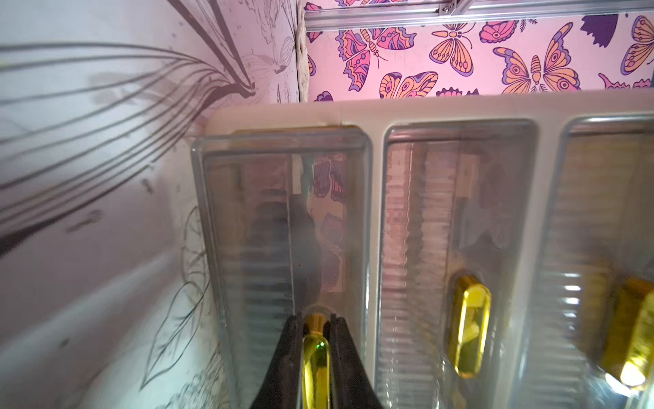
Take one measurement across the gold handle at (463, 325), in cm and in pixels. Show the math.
Actual size: about 1.9 cm
Edges: (451, 324), (487, 329)
Size in pixels = sqrt((487 - 451)^2 + (329 - 324)^2) = 36 px
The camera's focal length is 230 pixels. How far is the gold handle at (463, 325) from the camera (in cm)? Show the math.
Depth = focal length * actual size / size in pixels = 230 * 1.9 / 36 = 12.1 cm
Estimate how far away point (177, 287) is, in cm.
9.6
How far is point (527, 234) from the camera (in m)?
0.10
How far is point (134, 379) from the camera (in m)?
0.07
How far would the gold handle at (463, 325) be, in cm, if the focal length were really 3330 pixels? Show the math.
Depth = focal length * actual size / size in pixels = 3330 * 1.9 / 36 = 175.8 cm
